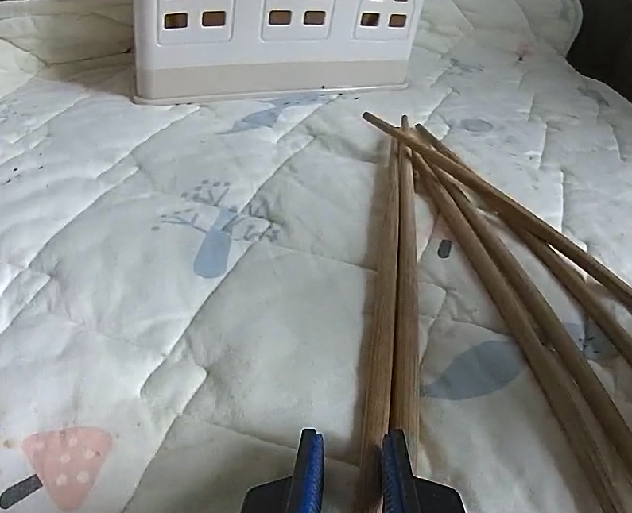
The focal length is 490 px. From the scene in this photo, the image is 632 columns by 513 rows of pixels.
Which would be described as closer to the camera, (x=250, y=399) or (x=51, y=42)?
(x=250, y=399)

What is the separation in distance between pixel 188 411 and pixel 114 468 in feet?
0.091

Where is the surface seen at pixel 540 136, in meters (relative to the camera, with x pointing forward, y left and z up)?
(0.316, -0.157, 0.090)

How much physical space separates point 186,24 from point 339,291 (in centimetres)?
19.2

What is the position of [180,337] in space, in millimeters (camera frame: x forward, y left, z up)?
(153, 44, -25)

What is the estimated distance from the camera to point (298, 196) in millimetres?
218

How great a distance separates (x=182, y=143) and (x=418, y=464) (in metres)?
0.195

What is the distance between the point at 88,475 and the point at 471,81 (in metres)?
0.386

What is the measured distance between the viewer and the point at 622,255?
0.218 m

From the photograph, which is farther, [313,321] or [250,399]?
[313,321]

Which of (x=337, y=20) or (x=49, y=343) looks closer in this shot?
(x=49, y=343)

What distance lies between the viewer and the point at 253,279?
0.576ft

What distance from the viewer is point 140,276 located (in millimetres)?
171

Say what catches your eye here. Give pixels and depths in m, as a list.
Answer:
- white quilted mat (30, 253): 0.175 m

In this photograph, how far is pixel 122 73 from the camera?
0.319 meters

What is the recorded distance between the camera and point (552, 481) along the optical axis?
4.87 inches

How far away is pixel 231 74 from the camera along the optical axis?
28.7cm

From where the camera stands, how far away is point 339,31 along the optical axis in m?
0.292
